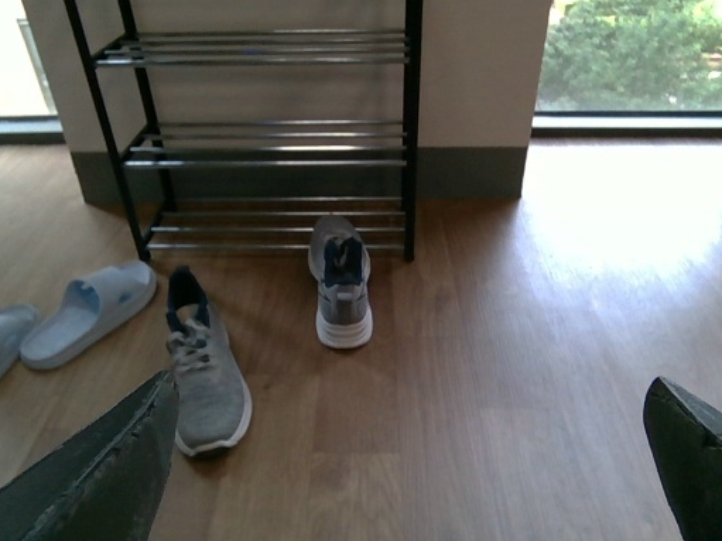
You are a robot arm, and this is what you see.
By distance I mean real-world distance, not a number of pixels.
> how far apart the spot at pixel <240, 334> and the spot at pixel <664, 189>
39.1 inches
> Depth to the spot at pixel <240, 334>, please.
35.5 inches
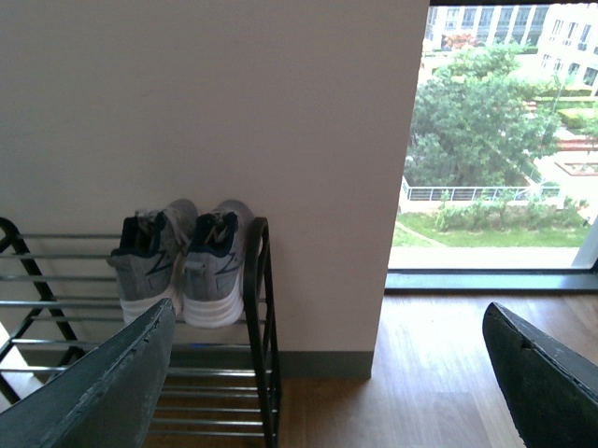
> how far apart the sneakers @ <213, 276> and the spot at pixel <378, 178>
11.1 inches
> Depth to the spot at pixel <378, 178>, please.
22.1 inches
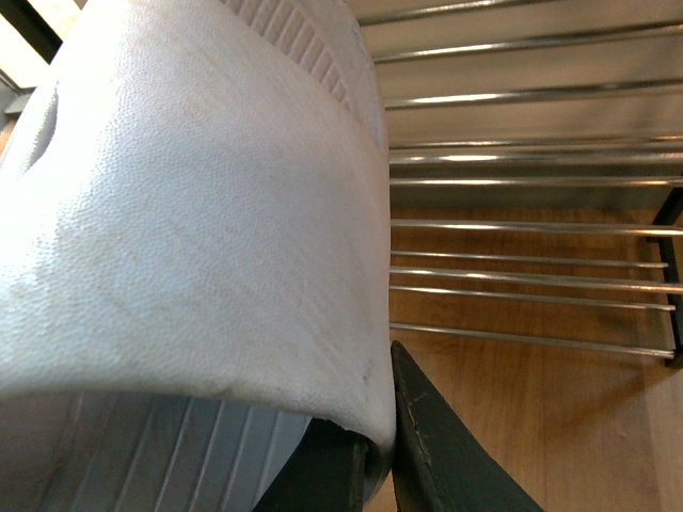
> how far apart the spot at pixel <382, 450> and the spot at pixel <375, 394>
0.4 inches
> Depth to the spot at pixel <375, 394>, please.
2.9 inches
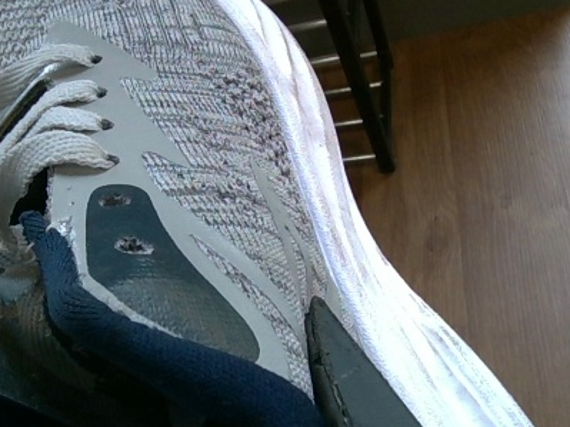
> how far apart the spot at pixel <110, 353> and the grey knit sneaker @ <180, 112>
2.7 inches
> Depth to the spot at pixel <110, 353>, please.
2.7 inches
